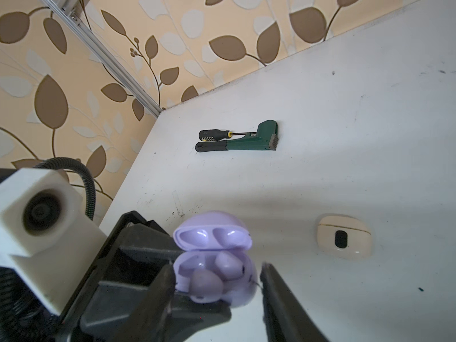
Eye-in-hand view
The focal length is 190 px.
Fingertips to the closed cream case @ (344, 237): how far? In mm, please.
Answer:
198 millimetres
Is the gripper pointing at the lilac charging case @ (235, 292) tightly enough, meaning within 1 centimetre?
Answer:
No
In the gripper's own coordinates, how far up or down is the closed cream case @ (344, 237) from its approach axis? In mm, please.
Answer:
Down: 79 millimetres
